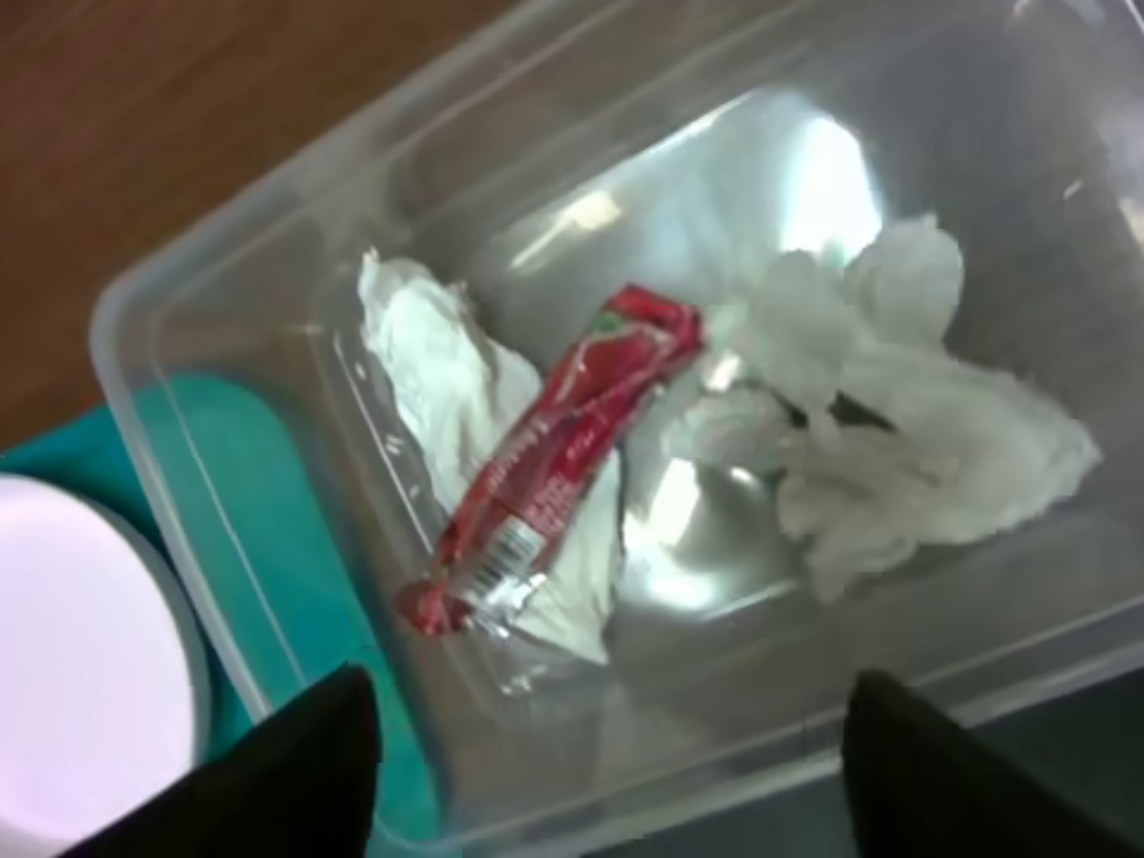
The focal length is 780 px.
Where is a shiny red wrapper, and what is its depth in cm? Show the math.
Position in the image: (566, 442)
Endpoints: (447, 632), (663, 295)
Apparent span = sqrt((663 - 447)**2 + (632 - 295)**2) = 400 px
Real span ~ 13.5 cm
Depth = focal length * real span / apparent span = 780 * 13.5 / 400 = 26.3 cm
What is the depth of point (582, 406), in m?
0.26
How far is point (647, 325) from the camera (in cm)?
26.4
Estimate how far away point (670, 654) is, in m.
0.29
